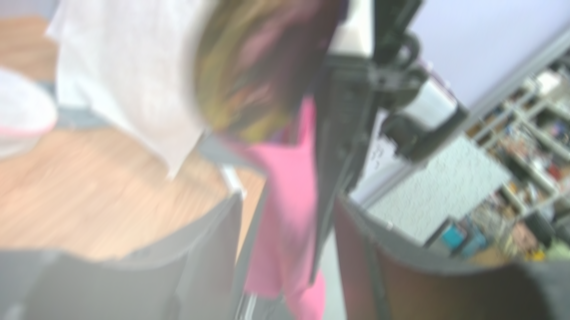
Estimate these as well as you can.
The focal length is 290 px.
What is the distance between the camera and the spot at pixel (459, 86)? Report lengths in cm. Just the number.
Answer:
72.9
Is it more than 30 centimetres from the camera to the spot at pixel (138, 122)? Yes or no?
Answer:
Yes.
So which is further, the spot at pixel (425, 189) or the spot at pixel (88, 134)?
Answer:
spot at pixel (425, 189)
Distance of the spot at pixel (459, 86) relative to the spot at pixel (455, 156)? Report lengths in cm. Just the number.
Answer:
184.5
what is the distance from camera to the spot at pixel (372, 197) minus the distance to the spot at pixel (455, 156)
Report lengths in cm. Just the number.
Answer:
-139.6
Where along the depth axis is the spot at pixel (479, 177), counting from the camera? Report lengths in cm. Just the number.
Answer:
238.5
